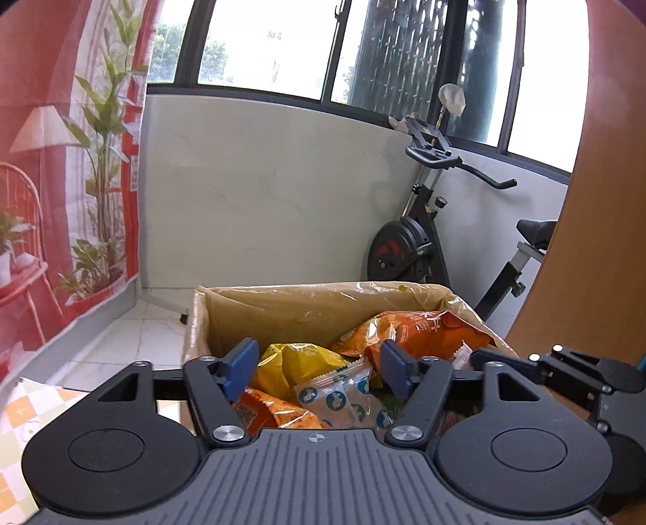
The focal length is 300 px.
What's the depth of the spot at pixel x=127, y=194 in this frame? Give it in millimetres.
968

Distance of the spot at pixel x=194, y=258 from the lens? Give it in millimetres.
1435

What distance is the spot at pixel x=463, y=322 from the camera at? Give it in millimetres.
250

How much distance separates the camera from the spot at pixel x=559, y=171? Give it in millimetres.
914

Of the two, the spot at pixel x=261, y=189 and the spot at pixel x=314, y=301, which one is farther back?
spot at pixel x=261, y=189

